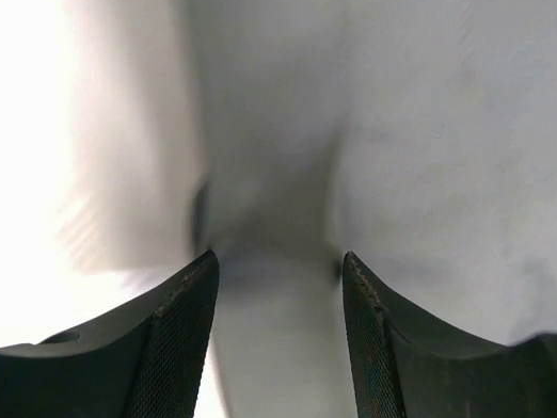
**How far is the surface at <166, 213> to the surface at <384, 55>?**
9.0 cm.

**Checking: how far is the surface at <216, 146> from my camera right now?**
13.4 cm.

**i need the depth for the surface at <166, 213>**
13.6 cm.

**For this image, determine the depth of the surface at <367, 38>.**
13.6 cm.

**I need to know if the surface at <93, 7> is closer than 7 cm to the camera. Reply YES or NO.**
NO.

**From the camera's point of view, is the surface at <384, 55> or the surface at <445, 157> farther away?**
The surface at <445, 157>.

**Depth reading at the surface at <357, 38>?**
13.5 cm.

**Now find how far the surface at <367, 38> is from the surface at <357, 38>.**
0.4 cm.

